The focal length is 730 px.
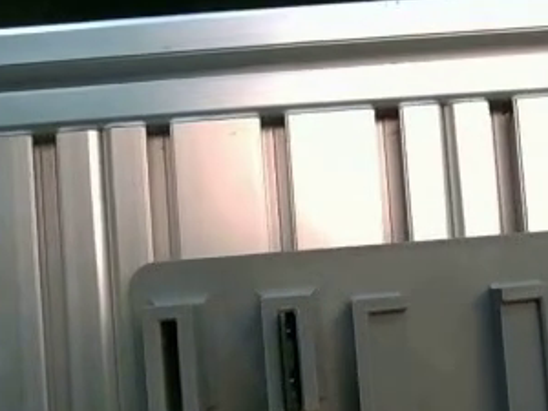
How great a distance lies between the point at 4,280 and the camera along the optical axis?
9.73 inches

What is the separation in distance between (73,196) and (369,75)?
0.360ft

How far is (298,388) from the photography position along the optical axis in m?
0.22

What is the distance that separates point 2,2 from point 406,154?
3.270 ft

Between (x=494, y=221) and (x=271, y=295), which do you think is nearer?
(x=271, y=295)

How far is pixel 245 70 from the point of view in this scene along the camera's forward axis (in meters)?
0.26

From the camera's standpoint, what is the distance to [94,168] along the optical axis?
252 mm

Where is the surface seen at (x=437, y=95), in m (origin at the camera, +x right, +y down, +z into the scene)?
(0.057, -0.038, 0.253)

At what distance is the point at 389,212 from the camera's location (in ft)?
0.82

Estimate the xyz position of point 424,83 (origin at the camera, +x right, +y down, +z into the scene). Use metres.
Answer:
(0.052, -0.042, 0.253)

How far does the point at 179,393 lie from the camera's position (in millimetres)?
223

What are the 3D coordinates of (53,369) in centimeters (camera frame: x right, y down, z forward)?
(-7.4, 5.6, 24.3)

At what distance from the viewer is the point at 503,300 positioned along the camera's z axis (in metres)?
0.23

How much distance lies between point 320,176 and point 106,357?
0.10 m

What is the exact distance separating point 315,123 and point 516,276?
85mm

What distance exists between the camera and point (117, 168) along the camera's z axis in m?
0.25

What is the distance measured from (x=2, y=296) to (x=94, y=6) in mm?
923

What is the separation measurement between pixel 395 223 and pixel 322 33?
7.0 centimetres

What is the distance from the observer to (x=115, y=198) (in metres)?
0.25

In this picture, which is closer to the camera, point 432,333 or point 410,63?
point 432,333
